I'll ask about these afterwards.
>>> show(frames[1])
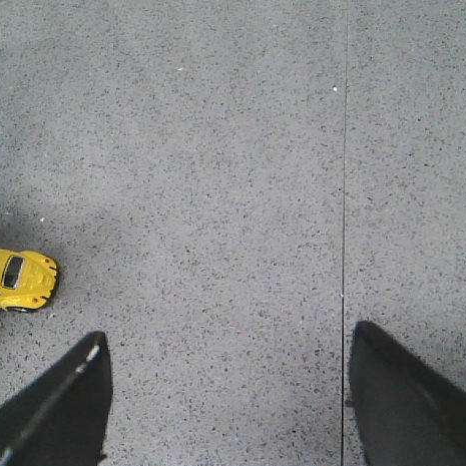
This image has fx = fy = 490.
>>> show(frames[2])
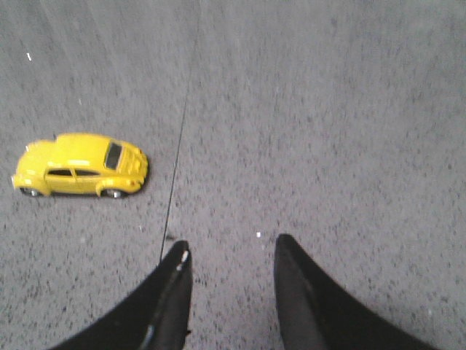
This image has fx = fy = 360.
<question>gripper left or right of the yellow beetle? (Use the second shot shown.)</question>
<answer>right</answer>
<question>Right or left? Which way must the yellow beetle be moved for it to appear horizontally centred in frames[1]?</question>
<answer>right</answer>
